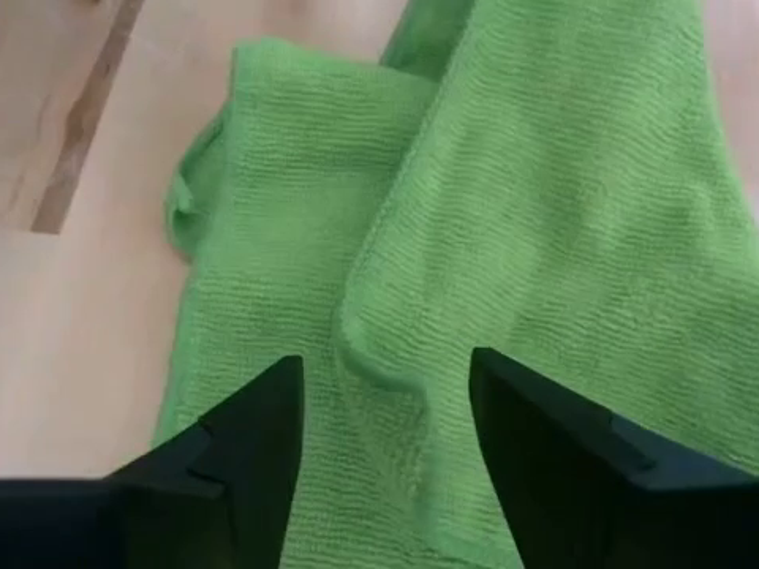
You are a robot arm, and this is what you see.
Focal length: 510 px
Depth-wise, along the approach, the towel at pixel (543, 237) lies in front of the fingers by 1.9 inches.
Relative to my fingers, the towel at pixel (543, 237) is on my right.
